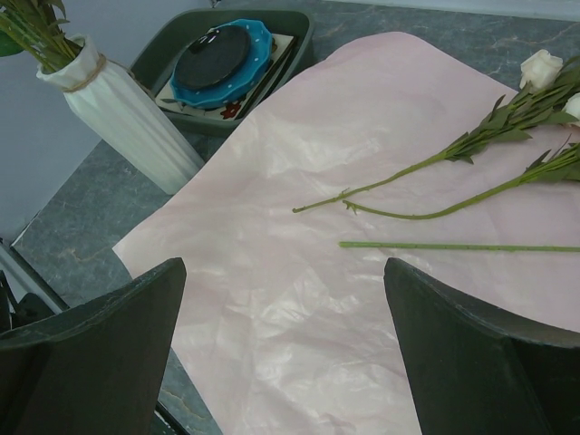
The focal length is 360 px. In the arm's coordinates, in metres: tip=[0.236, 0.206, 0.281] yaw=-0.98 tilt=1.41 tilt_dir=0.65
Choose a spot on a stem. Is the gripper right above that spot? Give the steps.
Stem: pixel (512, 248)
Spot straight below the gripper: (368, 359)
Error right in the picture ≈ 0.163 m
Error up in the picture ≈ 0.101 m
Picture right, in the arm's axes = (cos(yaw), sin(yaw)) = (cos(-0.98), sin(-0.98)) = (0.557, -0.830)
Picture up, in the arm's axes = (-sin(yaw), cos(yaw)) = (0.830, 0.557)
Move = error right * picture right + error up * picture up = 0.163 * (0.557, -0.830) + 0.101 * (0.830, 0.557) = (0.175, -0.079) m
New position = tip + move = (0.236, 0.206) + (0.175, -0.079) = (0.411, 0.127) m
Distance to move = sqrt(0.175^2 + (-0.079)^2) = 0.192 m
Lined up (within 0.02 m)? 0.192 >= 0.02, so no
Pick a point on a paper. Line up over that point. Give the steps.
Paper: pixel (286, 348)
Spot straight below the gripper: (368, 359)
Error right in the picture ≈ -0.089 m
Error up in the picture ≈ 0.018 m
Picture right, in the arm's axes = (cos(yaw), sin(yaw)) = (cos(-0.98), sin(-0.98)) = (0.557, -0.830)
Picture up, in the arm's axes = (-sin(yaw), cos(yaw)) = (0.830, 0.557)
Move = error right * picture right + error up * picture up = -0.089 * (0.557, -0.830) + 0.018 * (0.830, 0.557) = (-0.035, 0.084) m
New position = tip + move = (0.236, 0.206) + (-0.035, 0.084) = (0.201, 0.290) m
Distance to move = sqrt((-0.035)^2 + 0.084^2) = 0.091 m
Lined up before the move (within 0.02 m)? 0.091 >= 0.02, so no
